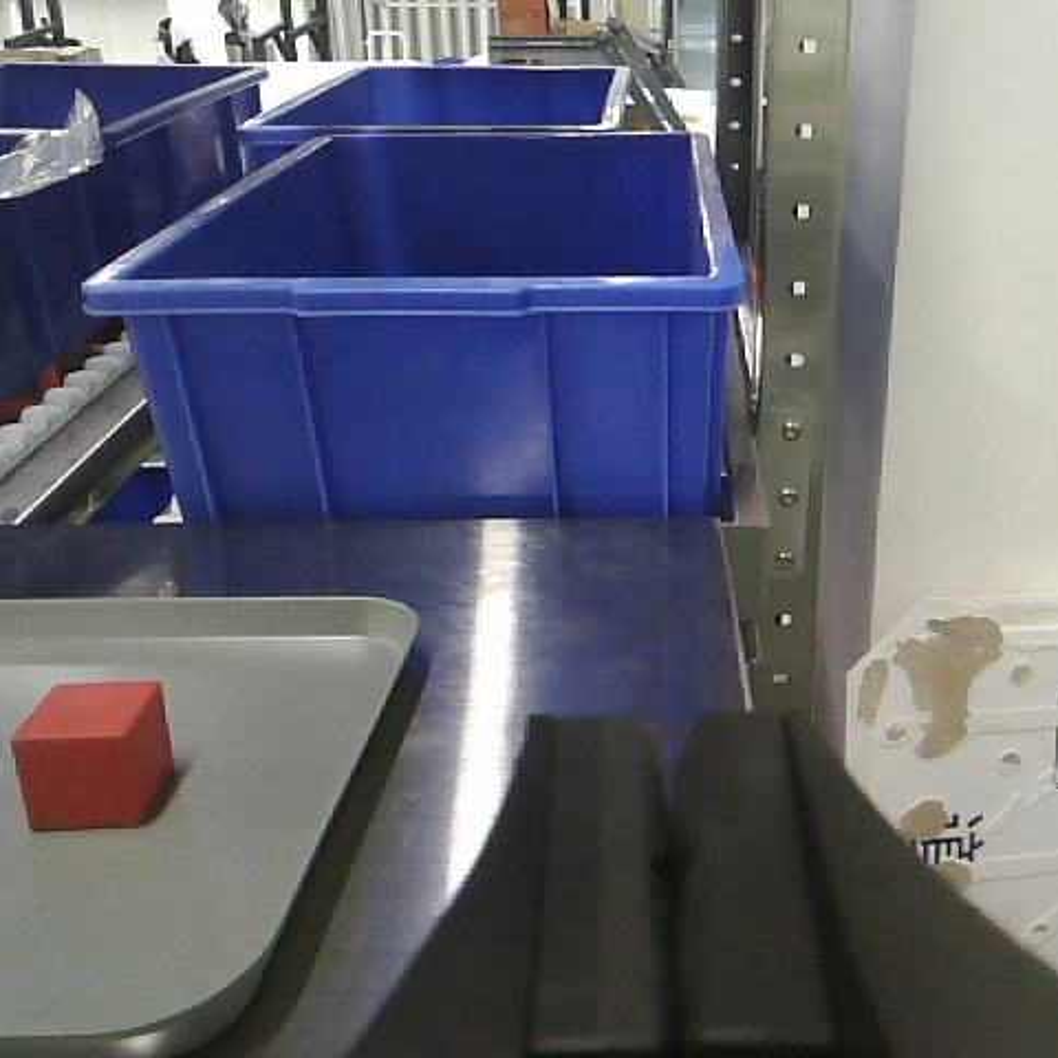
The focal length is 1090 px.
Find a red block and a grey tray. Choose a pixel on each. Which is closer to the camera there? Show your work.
Red block: at (91, 750), depth ≈ 34.7 cm
Grey tray: at (111, 942), depth ≈ 31.0 cm
Comparison: 31.0 < 34.7
Closer: grey tray
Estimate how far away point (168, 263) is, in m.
0.641
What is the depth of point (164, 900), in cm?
32.6
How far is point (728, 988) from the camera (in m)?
0.076
